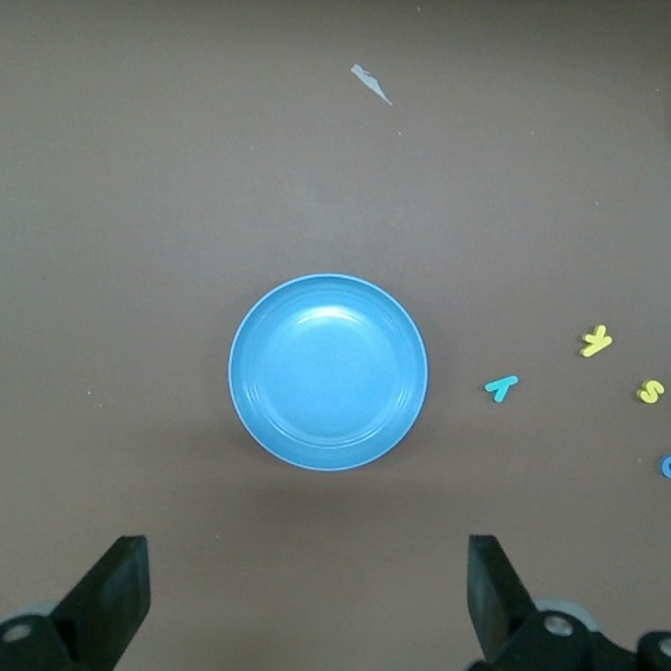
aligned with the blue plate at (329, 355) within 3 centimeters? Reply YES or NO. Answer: YES.
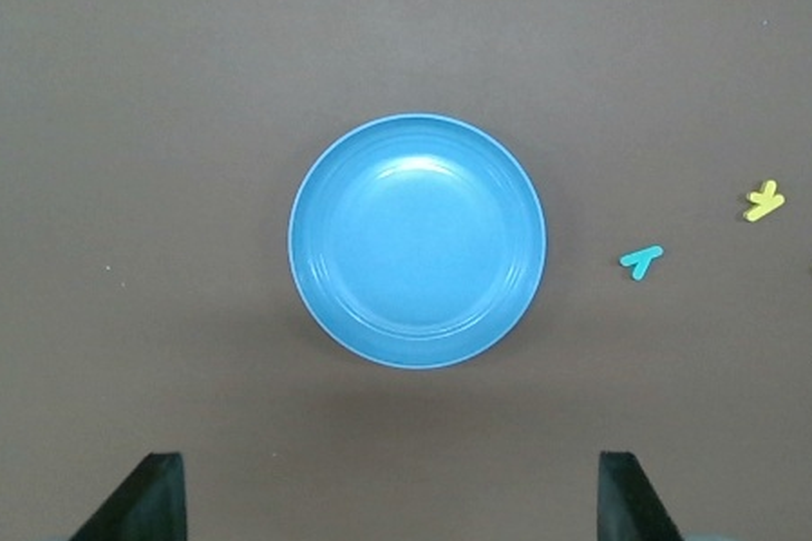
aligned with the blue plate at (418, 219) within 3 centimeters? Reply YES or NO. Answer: YES.
